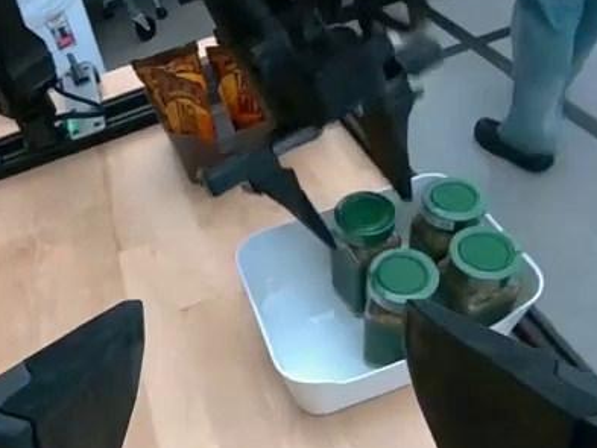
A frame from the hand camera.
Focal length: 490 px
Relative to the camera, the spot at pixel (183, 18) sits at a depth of 269.1 centimetres.
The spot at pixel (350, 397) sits 37.0 centimetres from the camera.
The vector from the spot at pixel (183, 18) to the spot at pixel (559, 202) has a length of 208.7 centimetres.
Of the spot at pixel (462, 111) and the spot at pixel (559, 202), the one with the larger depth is the spot at pixel (462, 111).
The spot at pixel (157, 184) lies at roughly 58.4 centimetres from the camera.
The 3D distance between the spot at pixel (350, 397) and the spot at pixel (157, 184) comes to 34.7 centimetres.
